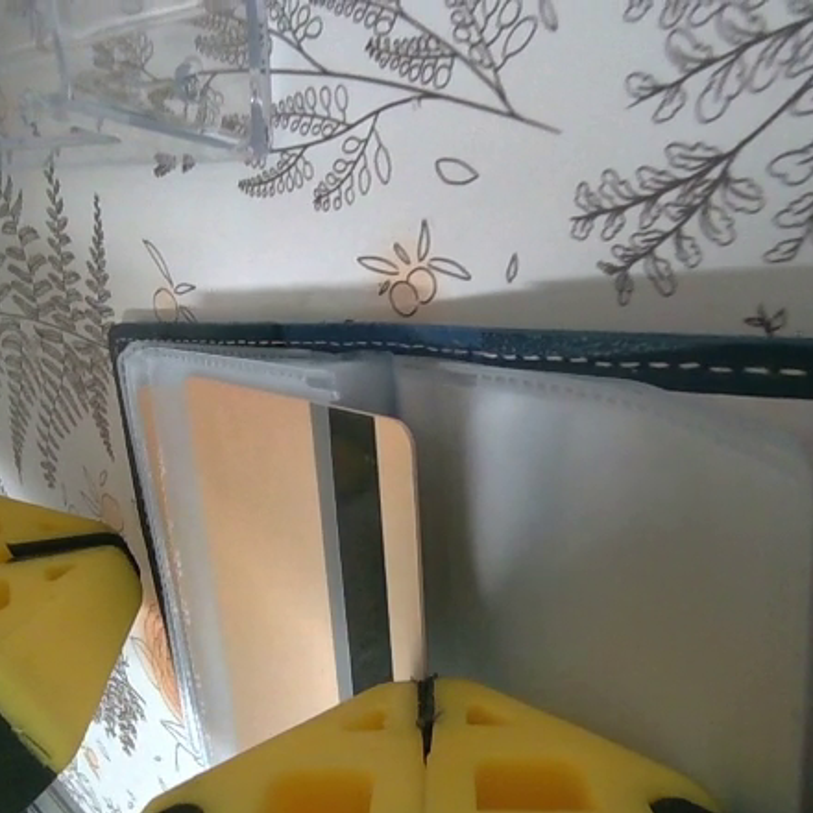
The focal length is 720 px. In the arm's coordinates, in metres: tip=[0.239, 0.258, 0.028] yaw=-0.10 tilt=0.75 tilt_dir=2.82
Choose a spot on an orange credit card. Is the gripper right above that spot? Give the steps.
Orange credit card: at (272, 536)
Where the gripper would land: (479, 677)
Offset right in the picture ≈ -0.034 m
Offset up in the picture ≈ 0.015 m
Picture right, in the arm's axes = (cos(yaw), sin(yaw)) = (cos(-0.10), sin(-0.10)) = (0.995, -0.100)
Picture up, in the arm's axes = (-sin(yaw), cos(yaw)) = (0.100, 0.995)
Move = offset right × picture right + offset up × picture up = -0.034 × (0.995, -0.100) + 0.015 × (0.100, 0.995) = (-0.032, 0.018) m
Goal = tip + move = (0.239, 0.258) + (-0.032, 0.018) = (0.207, 0.276) m
Length of the move = √((-0.032)² + 0.018²) = 0.037 m
Lined up (within 0.02 m)? 0.037 ≥ 0.02, so no
